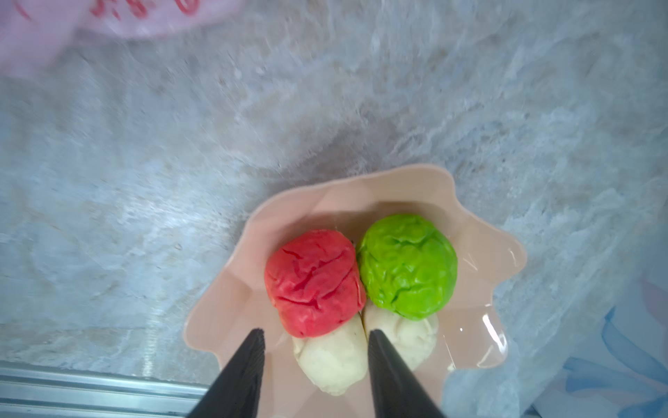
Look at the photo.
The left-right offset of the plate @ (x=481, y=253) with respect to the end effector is 0.13 m to the right.
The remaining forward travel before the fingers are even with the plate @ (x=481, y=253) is 0.08 m.
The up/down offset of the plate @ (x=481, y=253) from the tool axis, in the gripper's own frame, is 0.02 m down.
